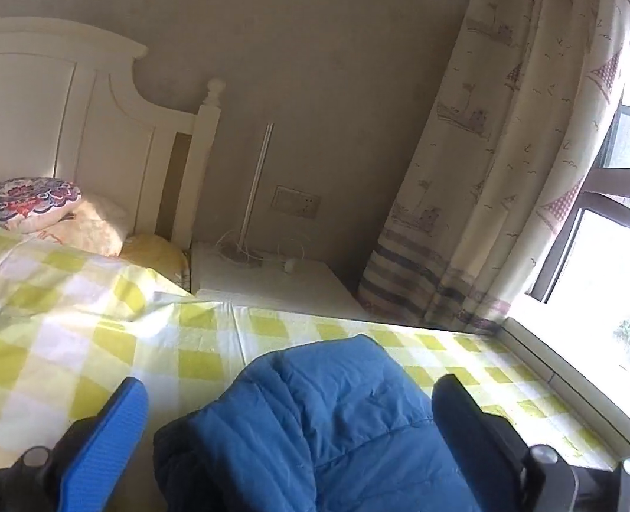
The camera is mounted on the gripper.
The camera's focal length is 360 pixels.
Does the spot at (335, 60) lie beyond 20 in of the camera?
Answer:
Yep.
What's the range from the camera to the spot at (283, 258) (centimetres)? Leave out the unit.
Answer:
133.1
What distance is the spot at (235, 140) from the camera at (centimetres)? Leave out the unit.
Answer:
117.4
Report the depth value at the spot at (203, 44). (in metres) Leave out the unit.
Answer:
1.016
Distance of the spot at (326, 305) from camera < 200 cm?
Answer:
Yep.
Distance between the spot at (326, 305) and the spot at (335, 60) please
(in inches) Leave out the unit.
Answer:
33.5
